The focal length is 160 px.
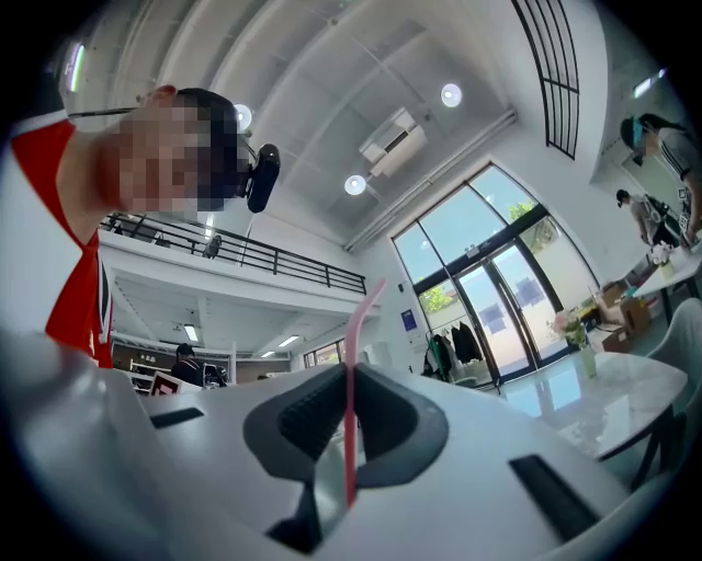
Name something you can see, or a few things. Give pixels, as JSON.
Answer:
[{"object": "straw", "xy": [349, 361]}]

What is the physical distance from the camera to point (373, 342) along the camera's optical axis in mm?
4050

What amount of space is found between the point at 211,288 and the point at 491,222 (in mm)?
5298

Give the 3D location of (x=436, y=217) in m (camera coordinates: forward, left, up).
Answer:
(3.866, -2.114, 1.641)

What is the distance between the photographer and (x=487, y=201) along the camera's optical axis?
2923 mm

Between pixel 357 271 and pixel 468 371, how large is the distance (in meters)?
3.711

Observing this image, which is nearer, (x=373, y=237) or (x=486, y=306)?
(x=486, y=306)

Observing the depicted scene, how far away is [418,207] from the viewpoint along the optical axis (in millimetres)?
3837

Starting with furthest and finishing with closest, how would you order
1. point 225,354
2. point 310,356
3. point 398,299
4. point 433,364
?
point 310,356, point 398,299, point 433,364, point 225,354

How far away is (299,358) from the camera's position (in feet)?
20.704

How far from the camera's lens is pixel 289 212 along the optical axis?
4.160 metres

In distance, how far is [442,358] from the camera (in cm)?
259.7

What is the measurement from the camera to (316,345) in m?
5.690

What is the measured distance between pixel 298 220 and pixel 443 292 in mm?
4082

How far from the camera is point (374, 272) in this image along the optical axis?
178.49 inches

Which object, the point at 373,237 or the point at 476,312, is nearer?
the point at 476,312

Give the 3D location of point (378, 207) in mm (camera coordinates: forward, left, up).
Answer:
(4813, -760, 2261)

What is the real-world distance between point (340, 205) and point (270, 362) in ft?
21.795
